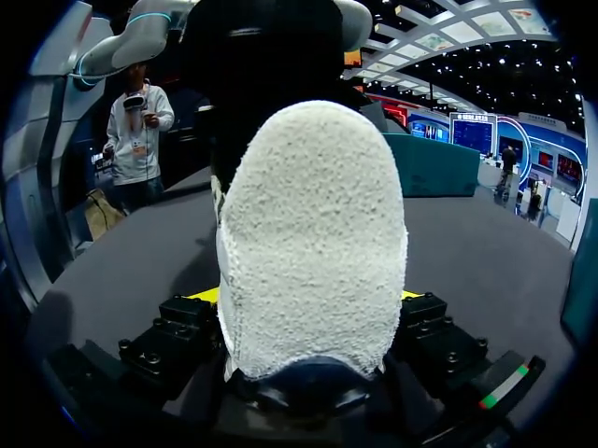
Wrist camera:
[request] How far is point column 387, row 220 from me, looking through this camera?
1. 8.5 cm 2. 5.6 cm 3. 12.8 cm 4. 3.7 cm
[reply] 2
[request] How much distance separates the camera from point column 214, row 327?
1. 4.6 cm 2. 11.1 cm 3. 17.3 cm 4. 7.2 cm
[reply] 4
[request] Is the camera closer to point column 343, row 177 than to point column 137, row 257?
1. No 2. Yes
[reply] 2
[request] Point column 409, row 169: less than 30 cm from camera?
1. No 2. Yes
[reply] 1
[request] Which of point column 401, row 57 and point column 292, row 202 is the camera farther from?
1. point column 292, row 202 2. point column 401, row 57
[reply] 2
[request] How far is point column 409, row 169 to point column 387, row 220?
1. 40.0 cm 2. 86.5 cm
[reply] 1
